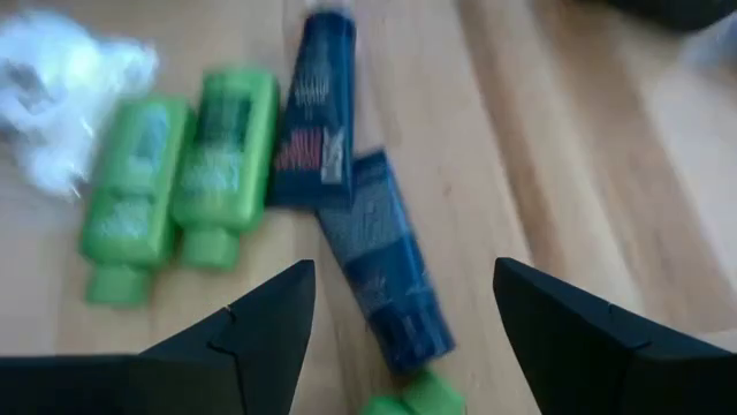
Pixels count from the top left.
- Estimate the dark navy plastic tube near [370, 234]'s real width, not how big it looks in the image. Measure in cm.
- 3.2 cm
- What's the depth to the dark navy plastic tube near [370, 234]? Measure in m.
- 0.160 m
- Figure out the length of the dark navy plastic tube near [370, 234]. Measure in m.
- 0.075 m
